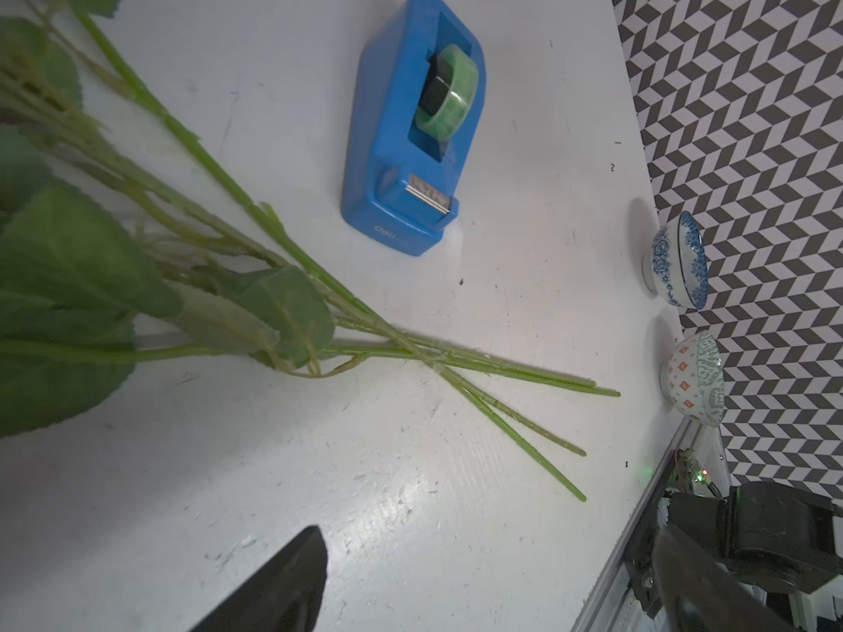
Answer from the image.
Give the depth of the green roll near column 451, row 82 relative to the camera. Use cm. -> Looks like 16.9 centimetres.
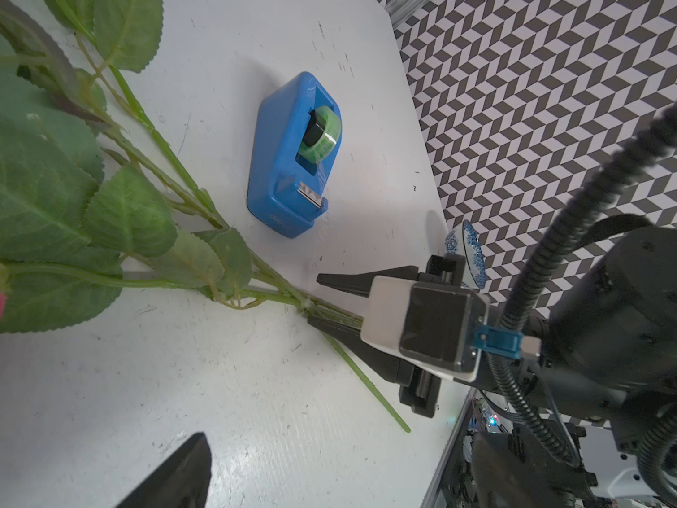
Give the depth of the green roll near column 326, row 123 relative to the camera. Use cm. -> Looks like 22.9 centimetres.
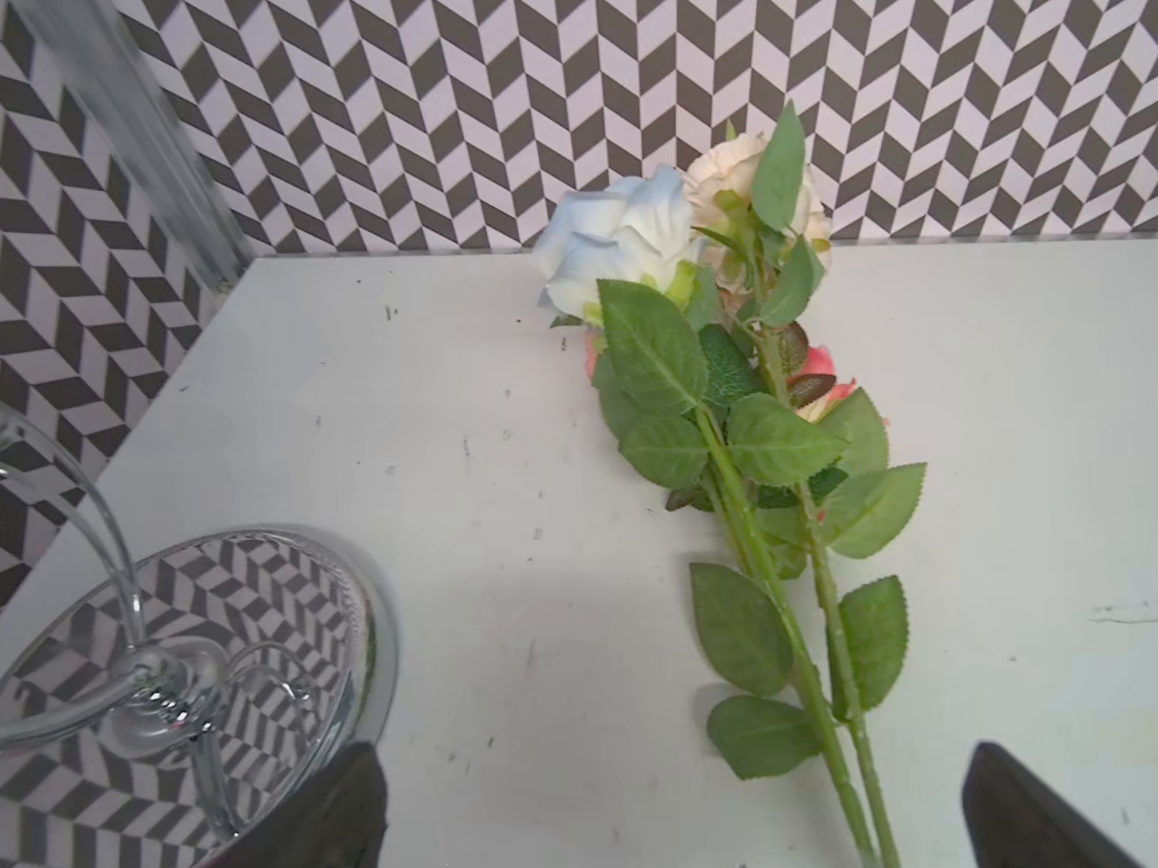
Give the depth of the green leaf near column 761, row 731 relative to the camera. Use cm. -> Looks like 22.2 centimetres.
